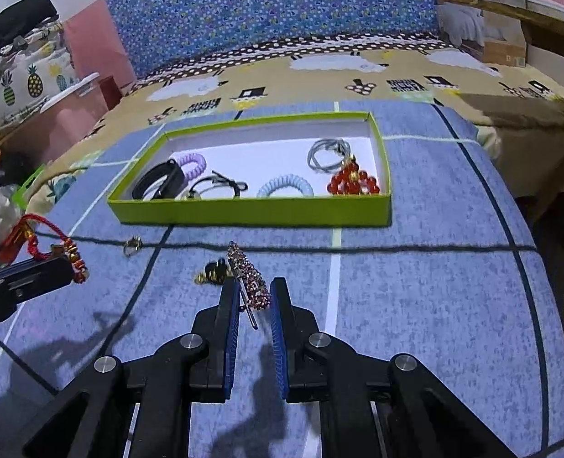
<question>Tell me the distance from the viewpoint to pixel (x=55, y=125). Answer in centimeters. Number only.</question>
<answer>78</answer>
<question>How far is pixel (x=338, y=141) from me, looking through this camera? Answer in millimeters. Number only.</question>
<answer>290</answer>
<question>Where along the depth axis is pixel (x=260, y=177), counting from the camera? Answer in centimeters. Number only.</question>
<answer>29</answer>
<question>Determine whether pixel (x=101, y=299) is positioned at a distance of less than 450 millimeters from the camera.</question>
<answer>Yes</answer>
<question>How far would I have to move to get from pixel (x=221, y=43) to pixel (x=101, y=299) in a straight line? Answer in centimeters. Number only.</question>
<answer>138</answer>
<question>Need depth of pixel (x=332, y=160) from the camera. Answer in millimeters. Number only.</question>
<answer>287</answer>
